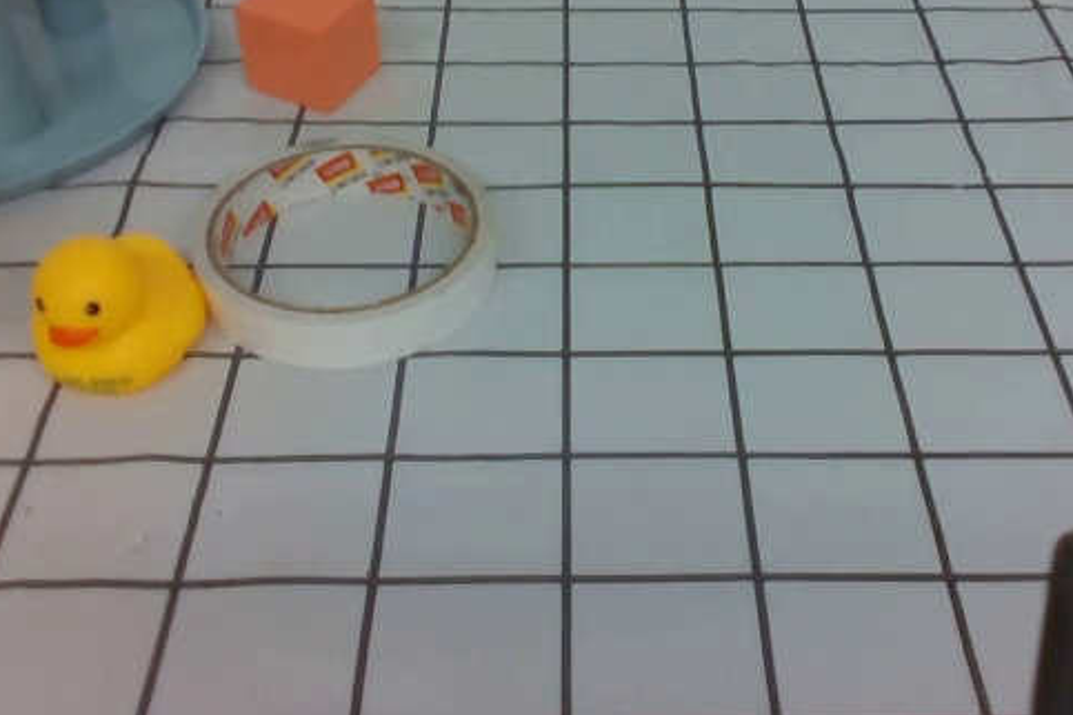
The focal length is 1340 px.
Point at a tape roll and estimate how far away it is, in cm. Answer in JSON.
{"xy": [318, 338], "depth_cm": 40.4}
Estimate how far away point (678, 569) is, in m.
0.358
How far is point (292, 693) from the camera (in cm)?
32.8
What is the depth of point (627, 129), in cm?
50.7
